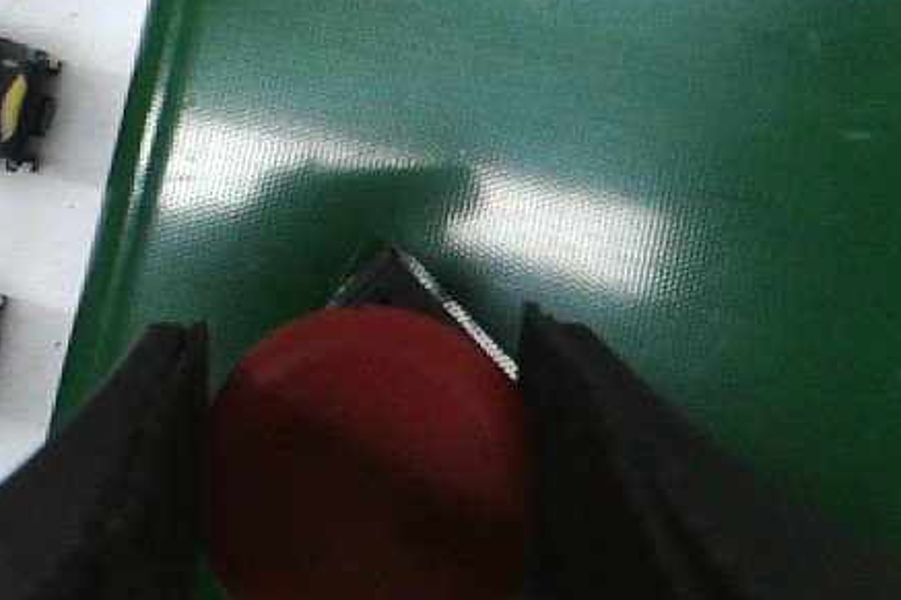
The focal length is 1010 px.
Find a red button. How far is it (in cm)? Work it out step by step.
Position in the image: (370, 485)
Endpoints: (205, 491), (537, 491)
Apparent size = 537 − 205 = 332 px
Real size ≈ 3.7 cm
Distance = focal length × real size / apparent size = 1010 × 3.7 / 332 = 11.3 cm
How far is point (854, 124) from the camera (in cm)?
17.8
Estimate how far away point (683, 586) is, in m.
0.077
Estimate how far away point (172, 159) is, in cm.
18.4
